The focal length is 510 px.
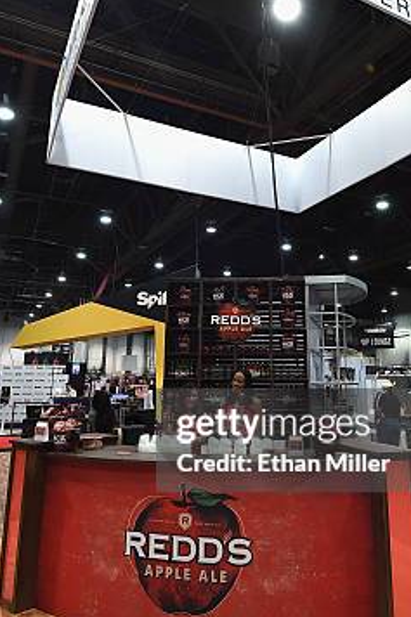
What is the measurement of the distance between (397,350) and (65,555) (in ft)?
67.4

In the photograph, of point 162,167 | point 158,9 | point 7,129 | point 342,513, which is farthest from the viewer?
point 7,129

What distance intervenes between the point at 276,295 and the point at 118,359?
2052 cm

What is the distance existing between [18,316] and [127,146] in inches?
1094

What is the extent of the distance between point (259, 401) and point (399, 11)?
2.48 metres

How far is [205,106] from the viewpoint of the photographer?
5.37 m

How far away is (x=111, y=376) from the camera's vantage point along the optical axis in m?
17.3

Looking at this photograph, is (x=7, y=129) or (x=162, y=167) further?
(x=7, y=129)

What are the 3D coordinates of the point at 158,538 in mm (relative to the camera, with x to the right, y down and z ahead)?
(-254, 1282, 3009)

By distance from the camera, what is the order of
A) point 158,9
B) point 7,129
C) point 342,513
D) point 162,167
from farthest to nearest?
point 7,129, point 158,9, point 162,167, point 342,513

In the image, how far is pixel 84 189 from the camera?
980 cm

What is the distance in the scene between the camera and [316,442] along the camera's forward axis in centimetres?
315

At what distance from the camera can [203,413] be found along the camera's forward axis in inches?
131

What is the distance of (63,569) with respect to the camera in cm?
332

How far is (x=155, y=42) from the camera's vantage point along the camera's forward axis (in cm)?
507

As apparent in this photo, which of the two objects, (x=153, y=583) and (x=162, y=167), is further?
(x=162, y=167)

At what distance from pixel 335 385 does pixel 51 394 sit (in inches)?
464

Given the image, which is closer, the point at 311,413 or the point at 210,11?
the point at 311,413

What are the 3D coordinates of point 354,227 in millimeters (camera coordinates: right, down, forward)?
(3705, -2016, 12170)

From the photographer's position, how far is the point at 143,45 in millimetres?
4792

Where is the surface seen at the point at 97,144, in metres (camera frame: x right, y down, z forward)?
(-0.80, -1.24, 3.77)

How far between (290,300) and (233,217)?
5.00 metres

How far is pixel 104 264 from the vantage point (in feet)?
47.6
